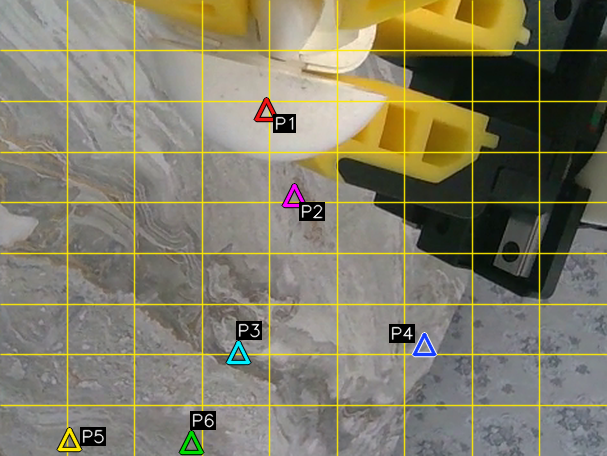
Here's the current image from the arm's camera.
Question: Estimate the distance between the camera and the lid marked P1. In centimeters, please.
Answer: 9.1 centimetres

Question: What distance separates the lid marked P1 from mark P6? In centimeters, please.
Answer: 32.7 centimetres

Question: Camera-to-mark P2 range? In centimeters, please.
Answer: 36.3 centimetres

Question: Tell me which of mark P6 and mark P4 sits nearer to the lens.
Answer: mark P6

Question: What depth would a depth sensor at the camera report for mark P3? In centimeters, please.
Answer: 36.8 centimetres

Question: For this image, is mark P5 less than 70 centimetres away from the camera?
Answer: yep

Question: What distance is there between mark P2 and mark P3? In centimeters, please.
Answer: 12.0 centimetres

